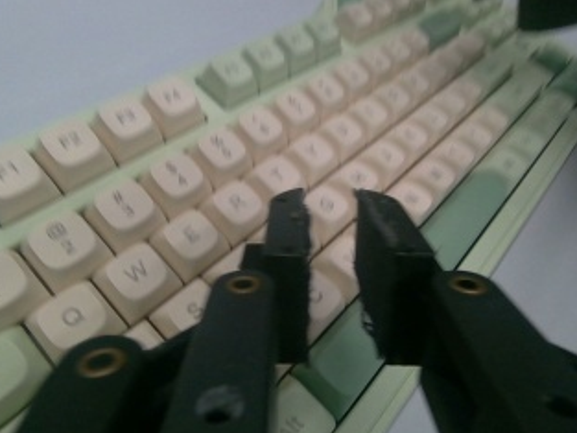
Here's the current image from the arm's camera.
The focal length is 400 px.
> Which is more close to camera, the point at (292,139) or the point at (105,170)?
Of the point at (292,139) and the point at (105,170), the one in front from the camera's view is the point at (105,170).
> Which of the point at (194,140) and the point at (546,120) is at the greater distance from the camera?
Given the point at (194,140) and the point at (546,120), the farther one from the lens is the point at (546,120).
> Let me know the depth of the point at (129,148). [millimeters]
In camera coordinates, the point at (129,148) has a depth of 131 millimeters.
